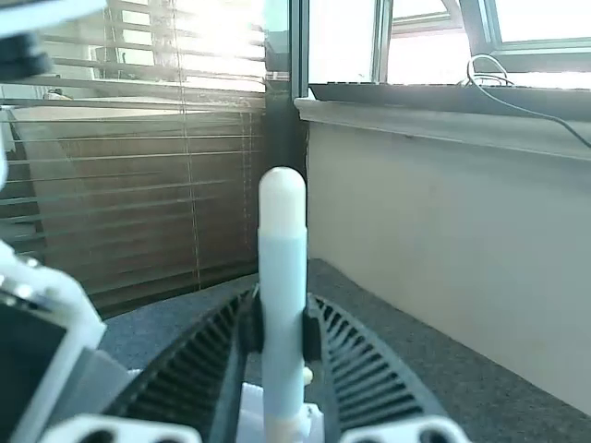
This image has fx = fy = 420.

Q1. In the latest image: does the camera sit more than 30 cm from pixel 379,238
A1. Yep.

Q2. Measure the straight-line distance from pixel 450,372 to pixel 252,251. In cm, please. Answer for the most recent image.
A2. 36.9 cm.

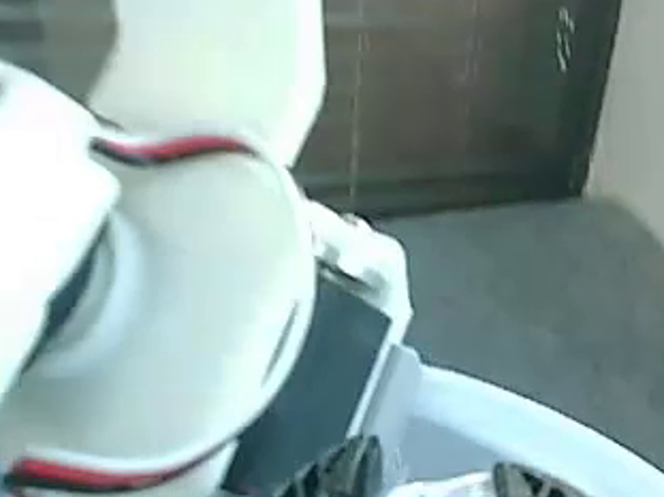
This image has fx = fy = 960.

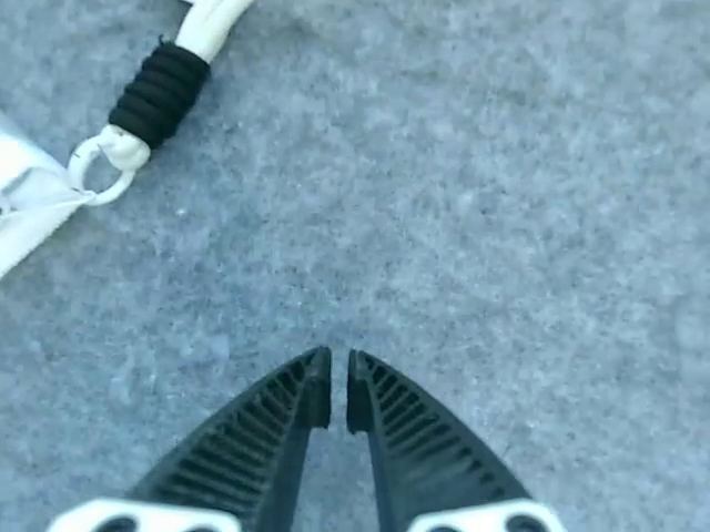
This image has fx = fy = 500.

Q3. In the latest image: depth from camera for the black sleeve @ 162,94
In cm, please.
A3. 14.4 cm.

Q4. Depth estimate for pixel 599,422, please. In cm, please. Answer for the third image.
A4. 13.2 cm.

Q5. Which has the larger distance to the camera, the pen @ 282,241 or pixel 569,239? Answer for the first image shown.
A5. Pixel 569,239.

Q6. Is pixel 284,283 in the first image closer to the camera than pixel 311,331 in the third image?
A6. Yep.

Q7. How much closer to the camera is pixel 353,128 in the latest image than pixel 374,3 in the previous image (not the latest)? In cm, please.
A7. 51.5 cm.

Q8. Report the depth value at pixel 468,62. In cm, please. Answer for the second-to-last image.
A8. 70.5 cm.

